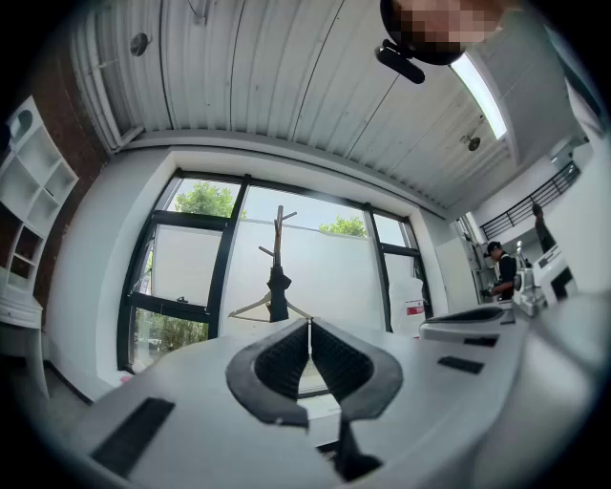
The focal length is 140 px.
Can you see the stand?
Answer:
Yes.
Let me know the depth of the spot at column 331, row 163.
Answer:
151 cm.
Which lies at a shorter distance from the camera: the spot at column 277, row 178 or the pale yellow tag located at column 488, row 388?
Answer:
Can't see any pale yellow tag.
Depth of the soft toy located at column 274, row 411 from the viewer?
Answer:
Can't see any soft toy.
